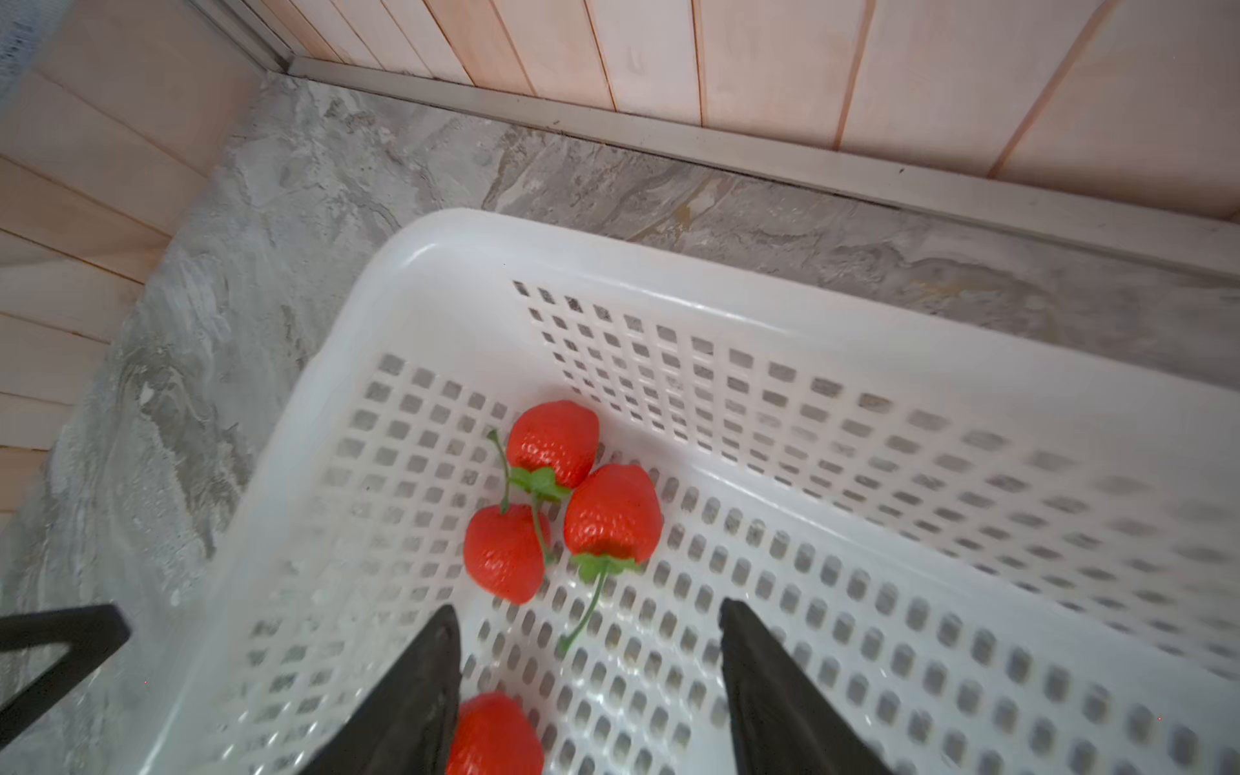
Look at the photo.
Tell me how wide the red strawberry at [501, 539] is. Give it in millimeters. 34 mm or so.
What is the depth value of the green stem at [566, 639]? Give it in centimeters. Its depth is about 19.7 cm.
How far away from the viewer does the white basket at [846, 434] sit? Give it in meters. That's 0.126 m.
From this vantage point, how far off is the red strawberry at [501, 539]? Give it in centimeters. 18.6 cm, roughly.
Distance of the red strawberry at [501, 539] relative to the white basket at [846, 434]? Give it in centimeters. It comes to 13.7 cm.
